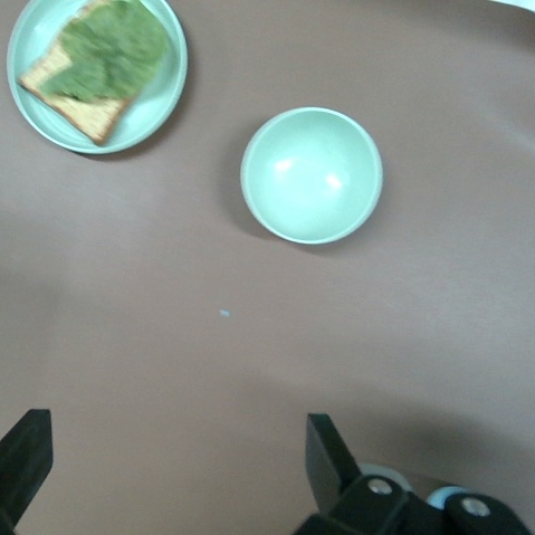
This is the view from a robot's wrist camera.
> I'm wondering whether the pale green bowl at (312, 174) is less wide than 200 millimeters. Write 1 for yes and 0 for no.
1
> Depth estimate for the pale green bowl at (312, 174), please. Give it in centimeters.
I'd say 47.0 centimeters.
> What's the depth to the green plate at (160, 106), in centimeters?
About 48.0 centimeters.
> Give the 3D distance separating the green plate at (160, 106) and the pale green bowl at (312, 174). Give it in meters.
Roughly 0.184 meters in a straight line.
